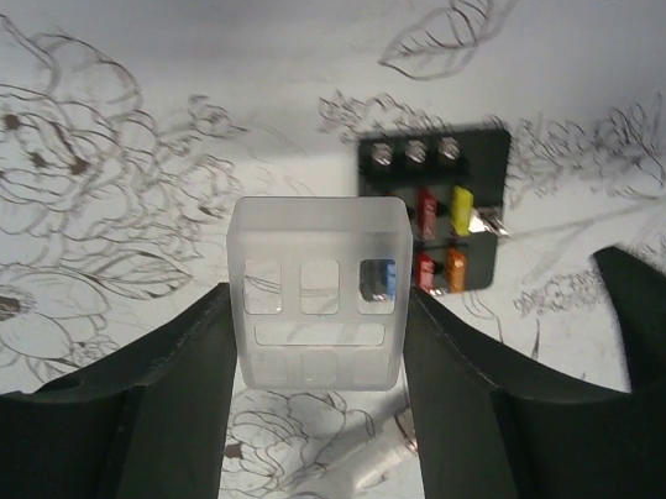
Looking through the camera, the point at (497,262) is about 26 cm away.
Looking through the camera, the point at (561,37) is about 20 cm away.
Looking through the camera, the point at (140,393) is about 7 cm away.
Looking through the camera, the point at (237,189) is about 22 cm away.
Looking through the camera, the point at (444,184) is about 21 cm away.
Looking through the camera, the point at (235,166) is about 21 cm away.
